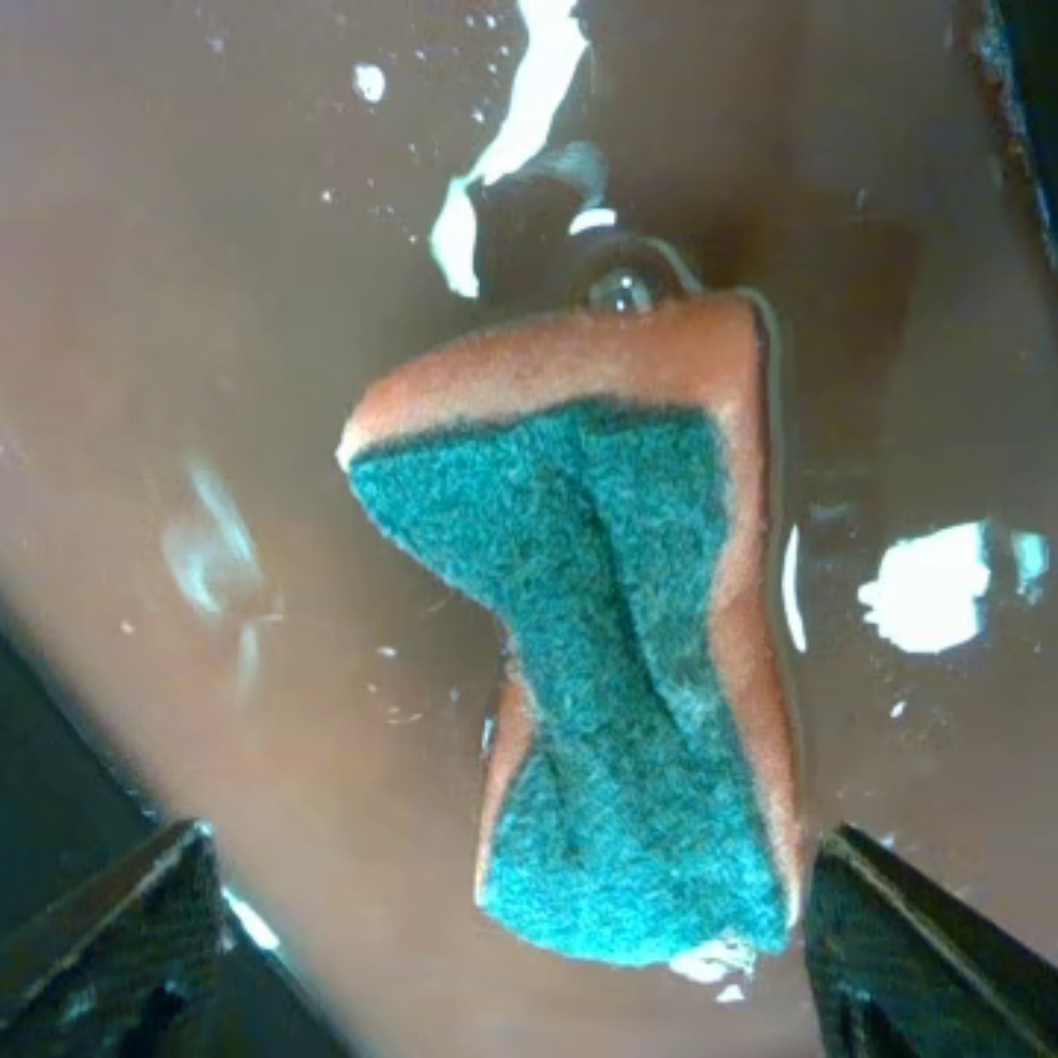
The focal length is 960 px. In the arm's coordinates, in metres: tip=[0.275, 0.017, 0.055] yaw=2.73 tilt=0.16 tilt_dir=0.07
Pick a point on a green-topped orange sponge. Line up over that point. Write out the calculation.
Green-topped orange sponge: at (603, 662)
Where the gripper would land: (535, 725)
Error right in the image ≈ 0.008 m
Error up in the image ≈ 0.010 m
Image right, in the arm's axes = (cos(yaw), sin(yaw)) = (cos(2.73), sin(2.73)) = (-0.916, 0.400)
Image up, in the arm's axes = (-sin(yaw), cos(yaw)) = (-0.400, -0.916)
Move = error right × image right + error up × image up = 0.008 × (-0.916, 0.400) + 0.010 × (-0.400, -0.916) = (-0.011, -0.006) m
Target = tip + move = (0.275, 0.017) + (-0.011, -0.006) = (0.264, 0.011) m
Length of the move = √((-0.011)² + (-0.006)²) = 0.013 m
Lined up to begin with (within 0.02 m)? 0.013 < 0.02, so yes
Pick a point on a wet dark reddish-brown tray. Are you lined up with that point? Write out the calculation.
Wet dark reddish-brown tray: at (166, 351)
Where the gripper would land: (535, 725)
Error right in the image ≈ -0.060 m
Error up in the image ≈ 0.030 m
Image right, in the arm's axes = (cos(yaw), sin(yaw)) = (cos(2.73), sin(2.73)) = (-0.916, 0.400)
Image up, in the arm's axes = (-sin(yaw), cos(yaw)) = (-0.400, -0.916)
Move = error right × image right + error up × image up = -0.060 × (-0.916, 0.400) + 0.030 × (-0.400, -0.916) = (0.043, -0.051) m
Target = tip + move = (0.275, 0.017) + (0.043, -0.051) = (0.318, -0.034) m
Length of the move = √(0.043² + (-0.051)²) = 0.067 m
Lined up (within 0.02 m)? 0.067 ≥ 0.02, so no
